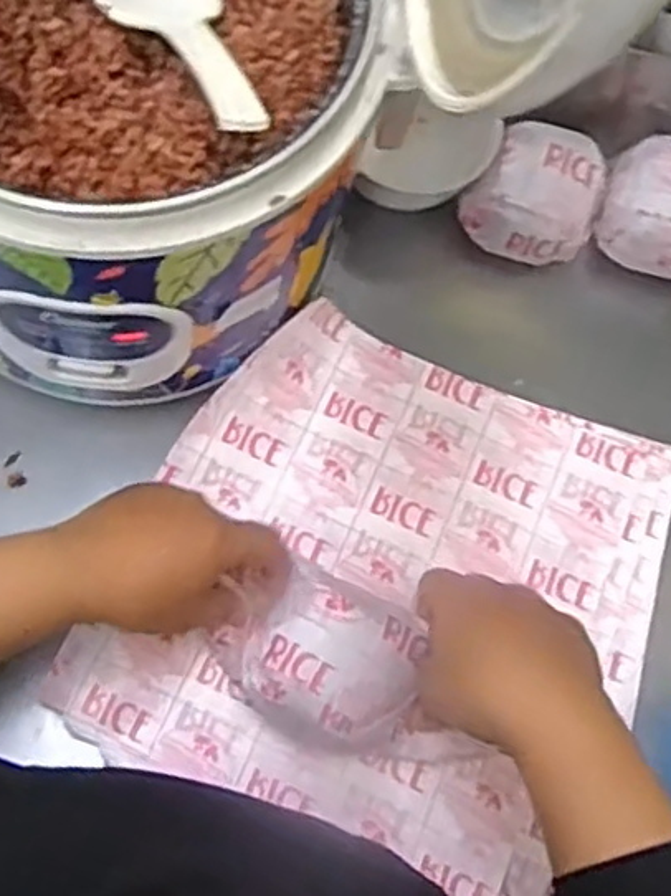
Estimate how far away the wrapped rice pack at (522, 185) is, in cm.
60.9
